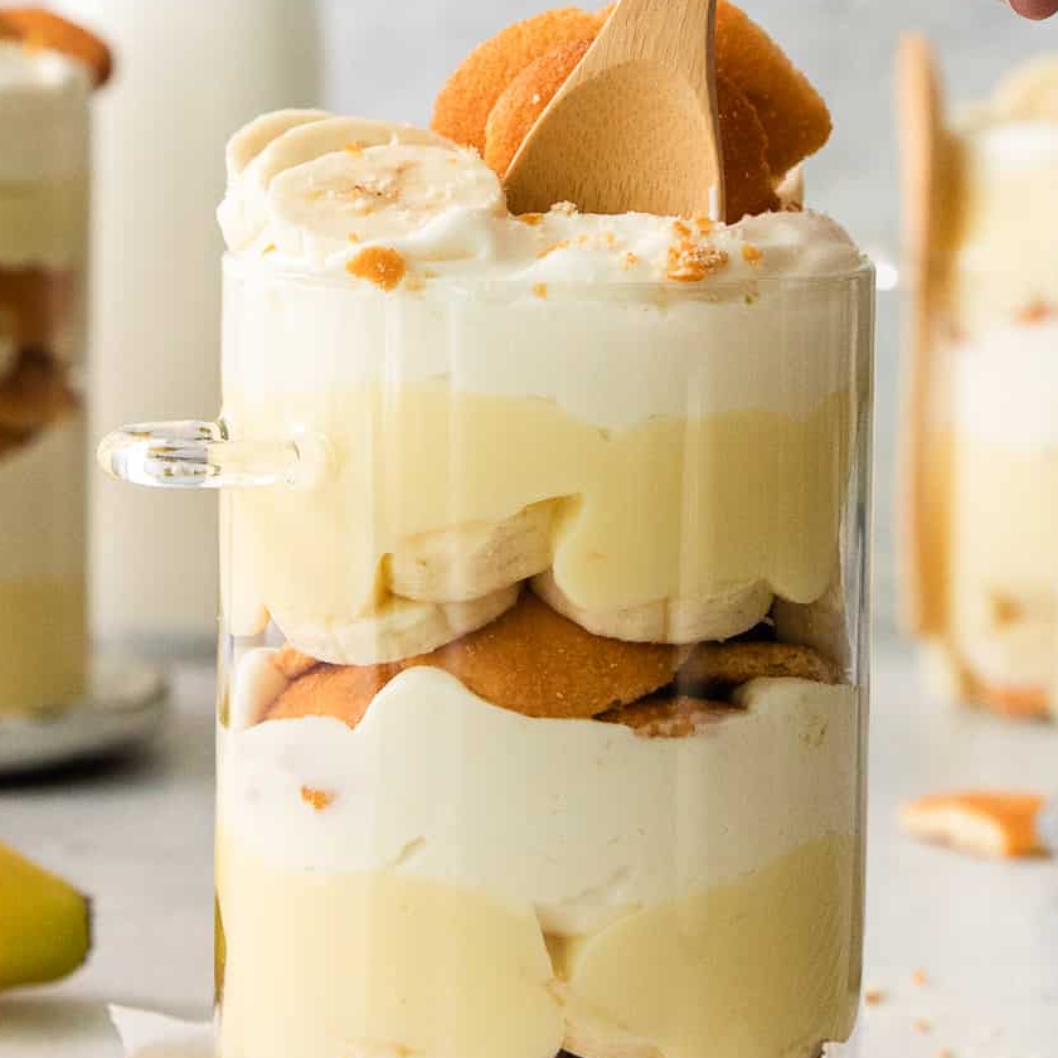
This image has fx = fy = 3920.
I'd like the distance from the camera to point <841, 708>. In cm, please. Number only.

48.8

What's the depth to the crumbled cookie piece near <978, 821> in cm? Number only.

72.3

I want to know how far point <396, 576> is from the camera. In cm, please. Number only.

46.6

Compute the depth of the banana slice near <393, 630> in camera coordinates. In cm, please. Number only.

46.6

The layered dessert near <535, 658>: more than 21 cm from the lens or not?

yes

Estimate the real-world distance between the crumbled cookie piece near <978, 821> and the glass milk bottle near <178, 23>. In cm, please. Number only.

27.5

